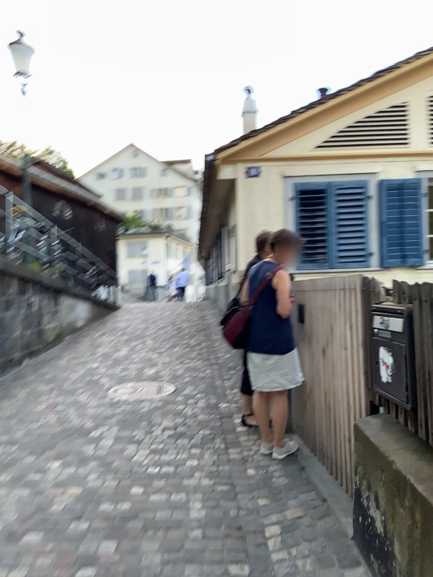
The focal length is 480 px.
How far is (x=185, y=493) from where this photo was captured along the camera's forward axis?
2.84 m

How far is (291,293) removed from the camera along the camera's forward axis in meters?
3.36

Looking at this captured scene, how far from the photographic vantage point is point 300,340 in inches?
134

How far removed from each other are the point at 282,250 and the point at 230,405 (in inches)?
70.7

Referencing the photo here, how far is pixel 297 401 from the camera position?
365 cm

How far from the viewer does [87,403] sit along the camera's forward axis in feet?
14.9

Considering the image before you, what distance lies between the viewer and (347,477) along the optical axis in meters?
2.45

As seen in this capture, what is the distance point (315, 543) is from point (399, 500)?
2.47 ft

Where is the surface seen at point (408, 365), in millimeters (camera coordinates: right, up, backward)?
(743, -320, -1854)

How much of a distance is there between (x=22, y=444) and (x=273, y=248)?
2.35m

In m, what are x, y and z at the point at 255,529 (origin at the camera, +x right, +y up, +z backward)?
(0.20, -1.27, -2.46)

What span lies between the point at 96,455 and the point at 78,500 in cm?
64

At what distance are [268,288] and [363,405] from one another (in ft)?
4.16

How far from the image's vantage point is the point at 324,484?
9.14 ft

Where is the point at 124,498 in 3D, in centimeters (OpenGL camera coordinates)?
(-53, -125, -278)

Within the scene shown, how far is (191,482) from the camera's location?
2.98 m

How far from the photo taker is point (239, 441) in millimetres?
3617

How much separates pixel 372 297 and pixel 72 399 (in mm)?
3461
